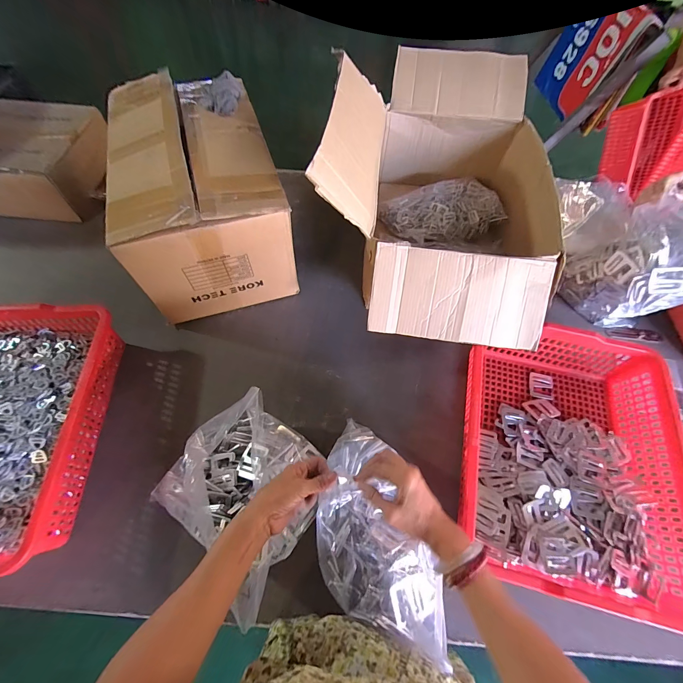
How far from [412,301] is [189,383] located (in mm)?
535

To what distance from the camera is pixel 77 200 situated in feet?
3.285

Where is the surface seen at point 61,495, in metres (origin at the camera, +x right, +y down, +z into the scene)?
(-0.491, 0.270, 0.555)

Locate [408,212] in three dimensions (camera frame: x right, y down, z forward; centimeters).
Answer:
(19.7, -38.2, 93.6)

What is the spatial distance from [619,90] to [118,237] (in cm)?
209.5

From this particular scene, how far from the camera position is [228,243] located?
2.126ft

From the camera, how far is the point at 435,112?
877 millimetres

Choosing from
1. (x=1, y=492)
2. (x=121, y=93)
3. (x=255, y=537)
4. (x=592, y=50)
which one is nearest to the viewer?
(x=255, y=537)

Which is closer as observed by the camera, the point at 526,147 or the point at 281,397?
the point at 281,397

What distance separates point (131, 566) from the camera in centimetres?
57.2

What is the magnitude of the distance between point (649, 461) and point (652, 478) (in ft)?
0.105

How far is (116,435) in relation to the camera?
0.666 m

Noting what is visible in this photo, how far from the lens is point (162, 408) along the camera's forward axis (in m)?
0.700

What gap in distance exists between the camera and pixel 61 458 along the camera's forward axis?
54.6 cm

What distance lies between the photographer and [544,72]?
1757 mm

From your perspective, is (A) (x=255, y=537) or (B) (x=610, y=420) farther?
(B) (x=610, y=420)

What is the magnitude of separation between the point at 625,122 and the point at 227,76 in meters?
1.457

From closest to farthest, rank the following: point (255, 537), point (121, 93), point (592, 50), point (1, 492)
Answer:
1. point (255, 537)
2. point (1, 492)
3. point (121, 93)
4. point (592, 50)

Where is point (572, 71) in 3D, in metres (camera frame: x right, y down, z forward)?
(1.139, -1.333, 1.565)

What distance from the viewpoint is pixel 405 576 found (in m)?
0.462

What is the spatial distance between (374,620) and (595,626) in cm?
38.8

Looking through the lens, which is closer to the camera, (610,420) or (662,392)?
(662,392)

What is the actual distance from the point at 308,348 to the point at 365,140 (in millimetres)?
485
